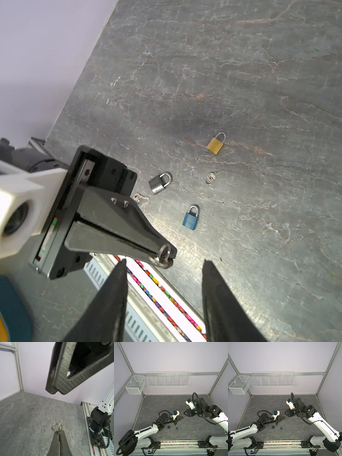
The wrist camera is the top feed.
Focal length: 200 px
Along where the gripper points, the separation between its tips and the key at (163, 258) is 3.7cm.
